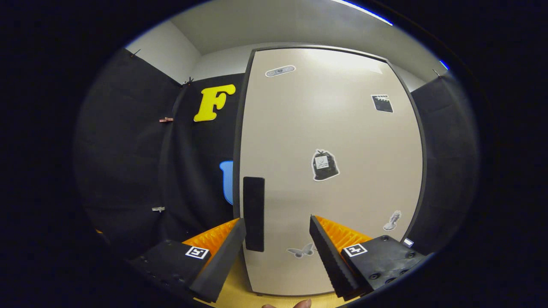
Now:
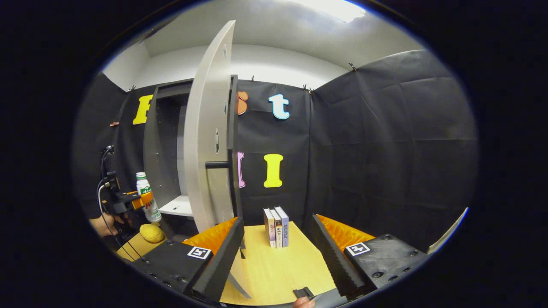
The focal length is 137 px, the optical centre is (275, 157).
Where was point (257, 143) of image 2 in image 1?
hidden
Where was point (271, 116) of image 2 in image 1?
hidden
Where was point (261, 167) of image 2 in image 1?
hidden
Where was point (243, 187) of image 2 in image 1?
hidden
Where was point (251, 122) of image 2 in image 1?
hidden
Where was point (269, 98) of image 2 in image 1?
hidden
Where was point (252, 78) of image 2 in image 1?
hidden
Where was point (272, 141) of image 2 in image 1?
hidden
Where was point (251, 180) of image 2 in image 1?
hidden
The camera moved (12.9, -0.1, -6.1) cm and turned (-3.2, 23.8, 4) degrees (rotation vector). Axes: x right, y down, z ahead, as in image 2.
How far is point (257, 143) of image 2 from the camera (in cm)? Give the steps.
Match in image 1: hidden, so can't triangulate
Depth ≈ 110.0 cm
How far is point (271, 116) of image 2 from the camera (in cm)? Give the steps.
Match in image 1: hidden, so can't triangulate
Depth ≈ 115.2 cm
